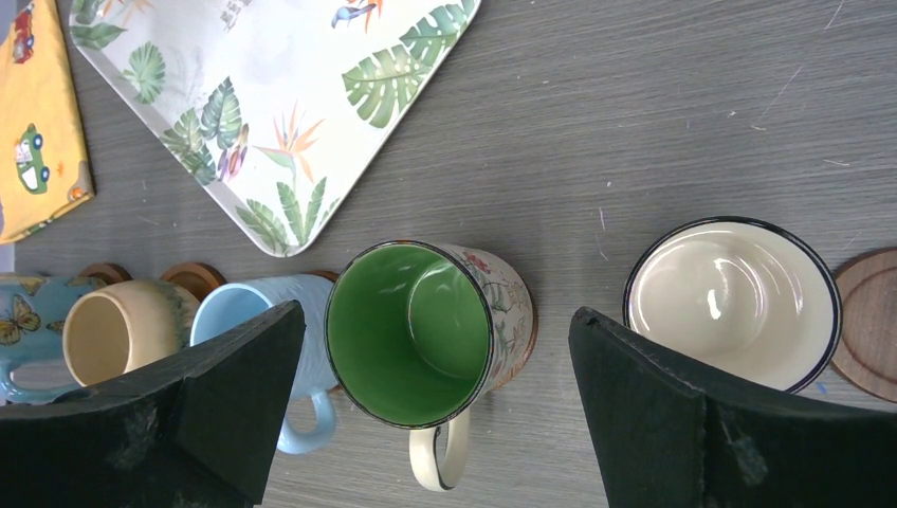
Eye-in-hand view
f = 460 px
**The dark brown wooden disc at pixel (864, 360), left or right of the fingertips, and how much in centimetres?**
Right 24.9 cm.

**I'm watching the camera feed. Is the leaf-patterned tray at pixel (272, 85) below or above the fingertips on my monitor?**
Above.

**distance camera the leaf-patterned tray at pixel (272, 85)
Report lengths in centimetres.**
About 42.9 cm.

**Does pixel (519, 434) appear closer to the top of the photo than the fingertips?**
No.

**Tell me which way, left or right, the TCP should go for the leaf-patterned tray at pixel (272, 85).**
Left.

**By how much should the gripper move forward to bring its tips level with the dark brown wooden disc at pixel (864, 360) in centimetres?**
About 4.1 cm.

